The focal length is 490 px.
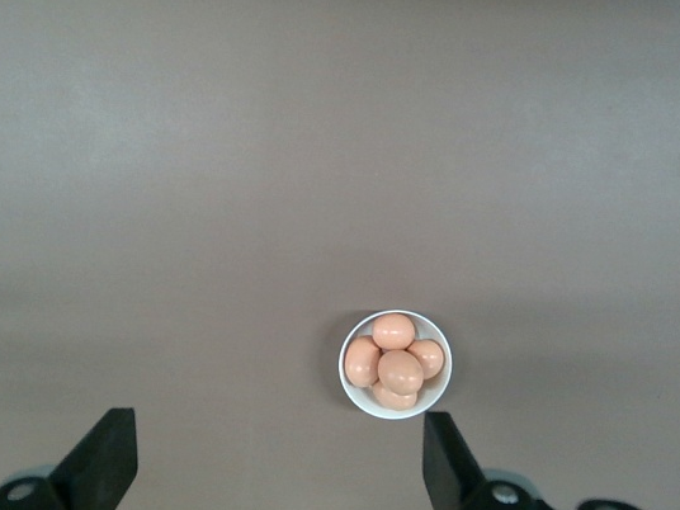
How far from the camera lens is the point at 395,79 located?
52.7 centimetres

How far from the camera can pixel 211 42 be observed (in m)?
0.51

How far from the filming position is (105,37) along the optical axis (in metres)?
0.51

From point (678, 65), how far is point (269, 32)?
0.44 meters

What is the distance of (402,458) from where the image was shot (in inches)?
22.97

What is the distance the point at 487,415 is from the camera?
0.58m

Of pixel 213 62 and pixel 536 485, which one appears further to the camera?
pixel 536 485

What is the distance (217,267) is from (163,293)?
0.228 ft

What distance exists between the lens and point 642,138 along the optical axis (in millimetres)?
549

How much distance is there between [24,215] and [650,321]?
0.72 metres

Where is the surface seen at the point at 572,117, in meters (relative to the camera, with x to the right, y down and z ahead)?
(0.253, -0.151, 0.542)

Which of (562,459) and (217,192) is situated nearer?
(217,192)

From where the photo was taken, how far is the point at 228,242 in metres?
0.54

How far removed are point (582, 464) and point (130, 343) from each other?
54.8cm

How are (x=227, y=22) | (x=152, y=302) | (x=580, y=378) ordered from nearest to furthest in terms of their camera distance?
1. (x=227, y=22)
2. (x=152, y=302)
3. (x=580, y=378)

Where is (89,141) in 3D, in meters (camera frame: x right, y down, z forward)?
(-0.275, -0.124, 0.519)

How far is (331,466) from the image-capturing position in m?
0.58
